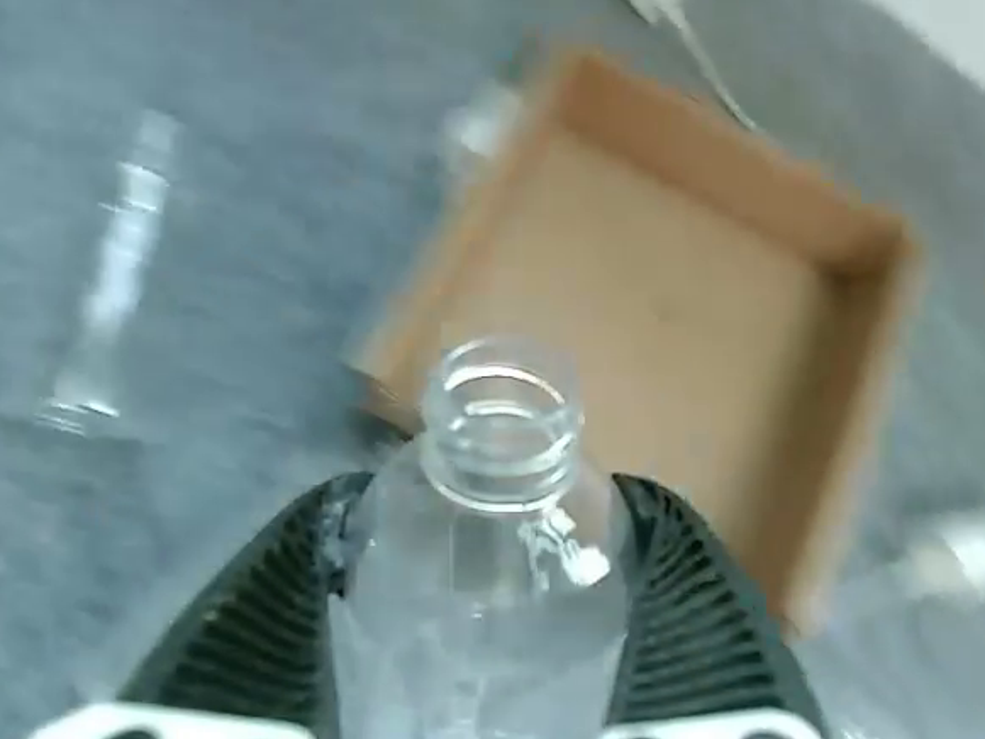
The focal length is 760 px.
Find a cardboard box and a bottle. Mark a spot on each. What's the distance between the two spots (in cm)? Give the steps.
Cardboard box: pixel (723, 297), depth ≈ 30.8 cm
Bottle: pixel (482, 612), depth ≈ 10.2 cm
Gap in the image plane ≈ 10.5 cm
Depth gap = 30.8 − 10.2 = 20.6 cm
Straight-line distance = √(gap in the image plane² + depth gap²) = √(10.5² + 20.6²) = 23.1 cm
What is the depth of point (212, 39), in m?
0.313
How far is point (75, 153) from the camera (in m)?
0.294
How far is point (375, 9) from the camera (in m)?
0.329
